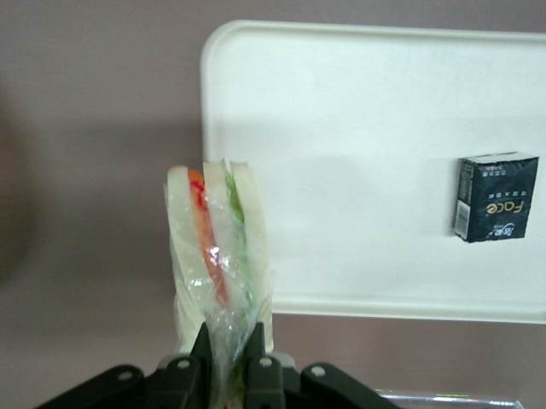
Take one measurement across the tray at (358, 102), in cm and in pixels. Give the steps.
Physical span ≈ 27.8 cm
Edges: (368, 316), (379, 27)
Span in the image = √((379 − 368)² + (316 − 27)²) = 289 px
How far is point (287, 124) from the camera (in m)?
0.293
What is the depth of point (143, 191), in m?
0.316
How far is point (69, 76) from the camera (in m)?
0.283
